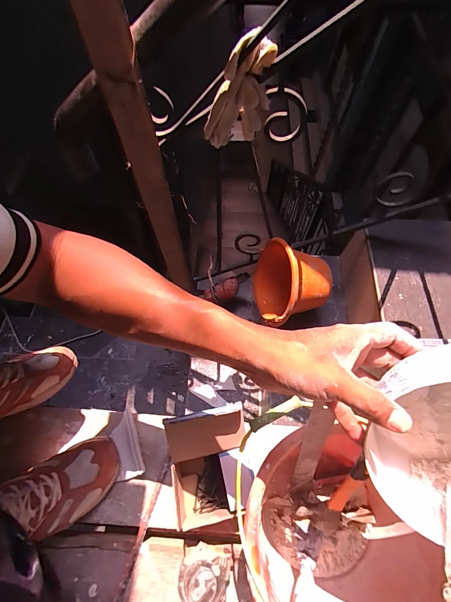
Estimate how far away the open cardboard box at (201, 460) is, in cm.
48.4
